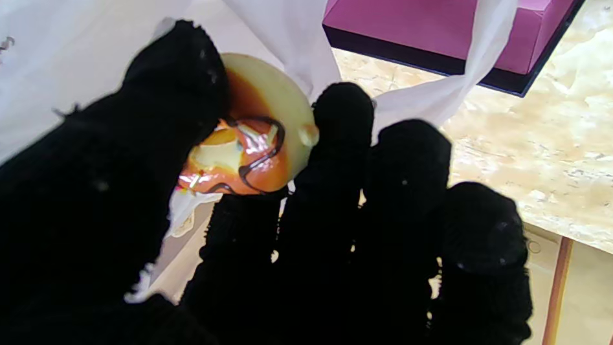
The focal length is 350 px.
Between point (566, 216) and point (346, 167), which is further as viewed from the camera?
point (566, 216)

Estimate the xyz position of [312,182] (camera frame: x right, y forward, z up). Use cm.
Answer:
(0.1, 10.7, -0.3)

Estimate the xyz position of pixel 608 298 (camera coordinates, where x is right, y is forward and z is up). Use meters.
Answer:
(0.320, 0.402, -0.134)

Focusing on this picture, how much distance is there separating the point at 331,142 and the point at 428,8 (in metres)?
0.177

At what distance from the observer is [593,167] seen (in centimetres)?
30.9

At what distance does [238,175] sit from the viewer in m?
0.103

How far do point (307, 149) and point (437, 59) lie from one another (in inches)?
5.57

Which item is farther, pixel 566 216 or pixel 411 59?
pixel 566 216

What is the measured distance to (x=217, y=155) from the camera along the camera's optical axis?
0.326 ft

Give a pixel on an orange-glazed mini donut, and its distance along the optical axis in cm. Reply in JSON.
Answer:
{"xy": [246, 139], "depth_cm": 9.7}

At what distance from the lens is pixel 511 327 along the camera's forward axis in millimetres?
91

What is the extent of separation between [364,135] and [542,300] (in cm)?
41.0

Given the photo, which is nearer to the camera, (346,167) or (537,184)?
(346,167)

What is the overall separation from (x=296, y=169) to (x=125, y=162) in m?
0.055

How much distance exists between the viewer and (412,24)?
229 mm

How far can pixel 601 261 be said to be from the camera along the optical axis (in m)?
0.421

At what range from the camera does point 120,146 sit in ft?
0.192

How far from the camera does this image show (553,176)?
1.104ft
